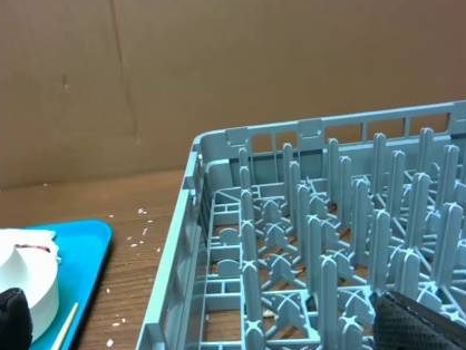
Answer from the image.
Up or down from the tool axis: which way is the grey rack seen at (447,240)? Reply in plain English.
You'd move down.

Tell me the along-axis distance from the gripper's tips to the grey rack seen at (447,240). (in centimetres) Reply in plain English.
17.2 cm from the fingertips.

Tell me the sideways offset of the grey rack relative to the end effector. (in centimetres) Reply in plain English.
Probably 19.9 cm to the right.

